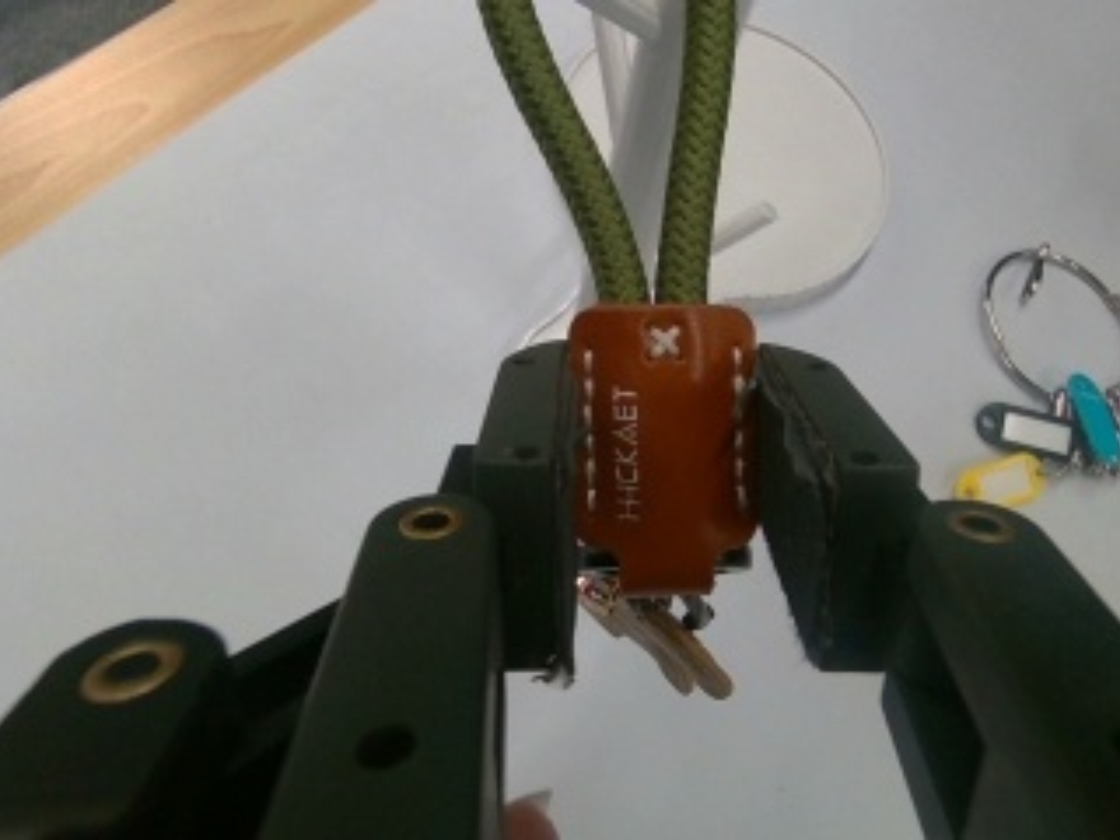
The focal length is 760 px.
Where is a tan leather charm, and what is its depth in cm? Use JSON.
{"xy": [659, 358], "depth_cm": 9.8}
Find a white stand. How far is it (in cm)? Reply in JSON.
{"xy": [803, 183], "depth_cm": 36.9}
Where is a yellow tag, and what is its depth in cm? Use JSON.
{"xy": [1006, 481], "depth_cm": 33.8}
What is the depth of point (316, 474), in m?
0.294
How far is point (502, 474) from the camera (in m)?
0.078
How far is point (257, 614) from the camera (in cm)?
27.3
